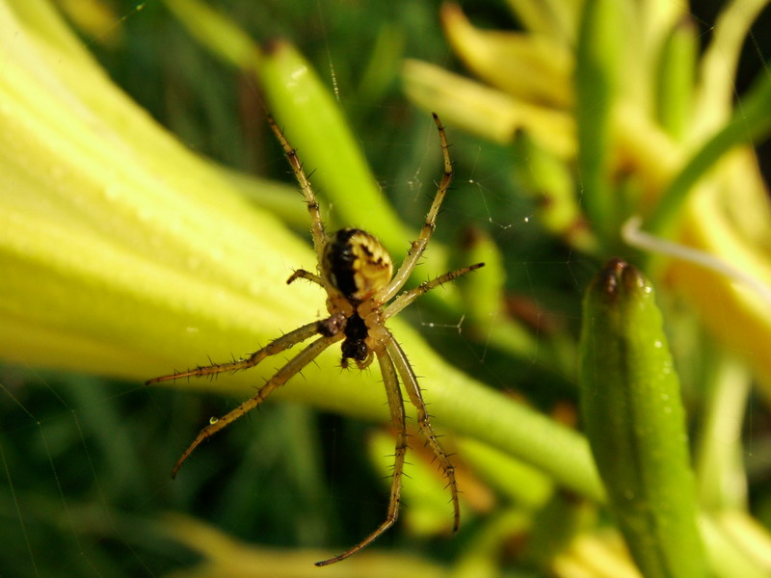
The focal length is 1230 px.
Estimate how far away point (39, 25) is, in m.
0.071
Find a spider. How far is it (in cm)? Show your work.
Position in the image: (351, 326)
Opposite edges: (339, 561), (436, 118)
Span in the image = sqrt((436 - 339)^2 + (561 - 118)^2) = 453 px
Physical span: about 3.0 cm
Depth = focal length * physical span / span in the image = 1230 * 3.0 / 453 = 8.1 cm
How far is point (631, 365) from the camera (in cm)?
5.9
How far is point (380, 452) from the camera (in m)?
0.086
